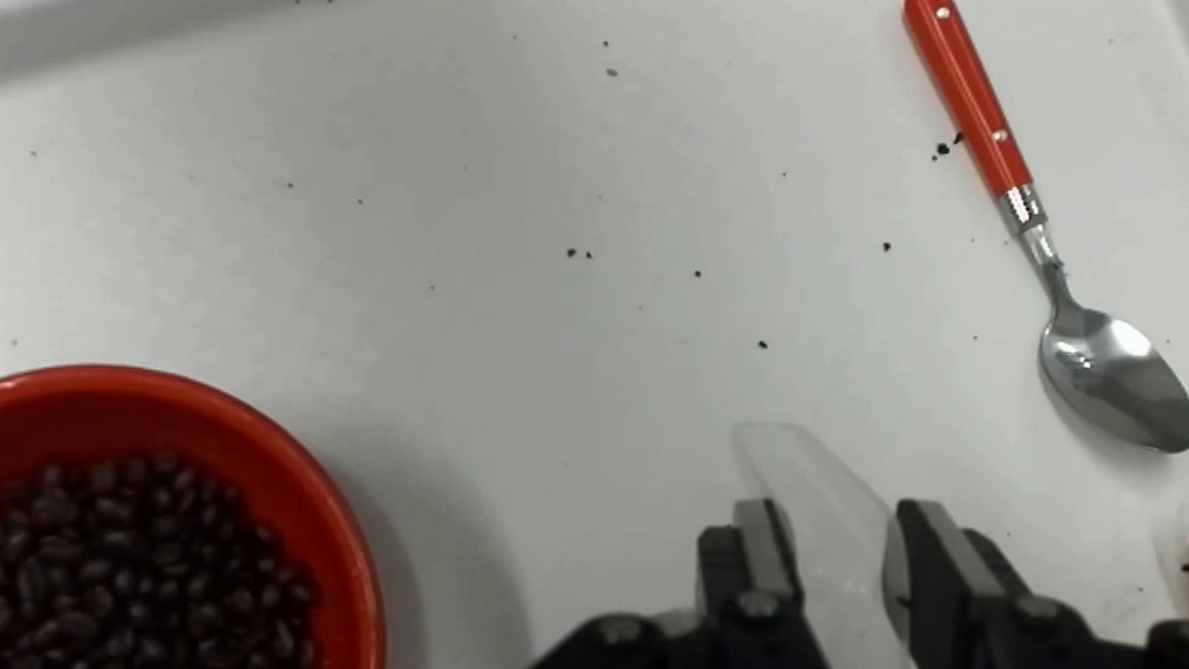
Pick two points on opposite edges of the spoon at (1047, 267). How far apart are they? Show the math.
Real span ≈ 15.3 cm
Edges: (936, 80), (1154, 448)
Span in pixels = √((1154 − 936)² + (448 − 80)²) = 428 px
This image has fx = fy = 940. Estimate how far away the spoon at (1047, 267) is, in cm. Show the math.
Distance from the camera = focal length × real span / span in pixels = 940 × 15.3 / 428 = 33.6 cm
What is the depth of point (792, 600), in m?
0.131
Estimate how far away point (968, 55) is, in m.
0.334
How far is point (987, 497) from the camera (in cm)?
33.2
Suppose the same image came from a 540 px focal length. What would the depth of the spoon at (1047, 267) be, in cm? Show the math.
Distance from the camera = focal length × real span / span in pixels = 540 × 15.3 / 428 = 19.3 cm
